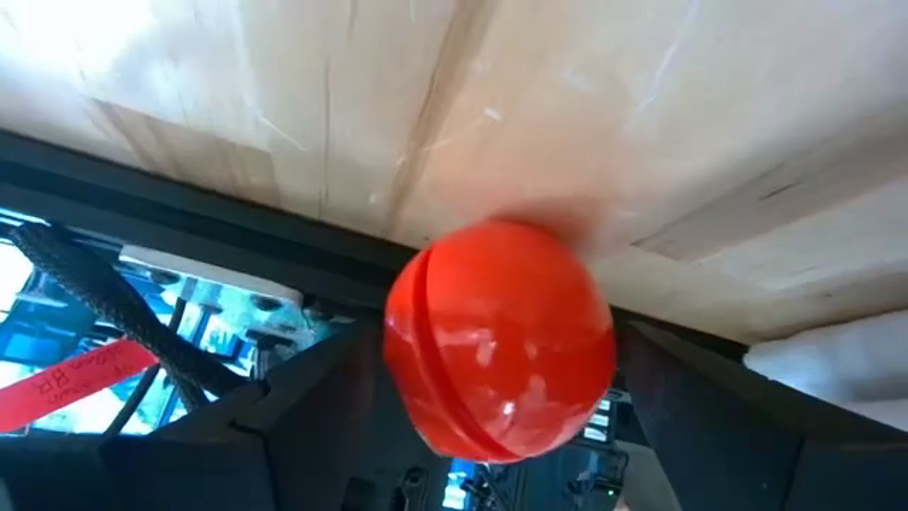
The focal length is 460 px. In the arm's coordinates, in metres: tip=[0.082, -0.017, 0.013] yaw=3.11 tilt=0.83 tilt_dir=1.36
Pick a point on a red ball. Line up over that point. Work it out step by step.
Red ball: pixel (500, 341)
Where the gripper would land: (518, 231)
Error right in the image ≈ -0.001 m
Error up in the image ≈ 0.021 m (as if seen from straight overhead; perspective puts the point's pixel below the landing spot)
Image right, in the arm's axes = (cos(yaw), sin(yaw)) = (cos(3.11), sin(3.11)) = (-1.000, 0.032)
Image up, in the arm's axes = (-sin(yaw), cos(yaw)) = (-0.032, -1.000)
Move = error right · image right + error up · image up = -0.001 · (-1.000, 0.032) + 0.021 · (-0.032, -1.000) = (0.000, -0.021) m
Target = tip + move = (0.082, -0.017) + (0.000, -0.021) = (0.082, -0.038) m
Distance to move = √(0.000² + (-0.021)²) = 0.021 m
Lined up to begin with (within 0.02 m)? 0.021 ≥ 0.02, so no
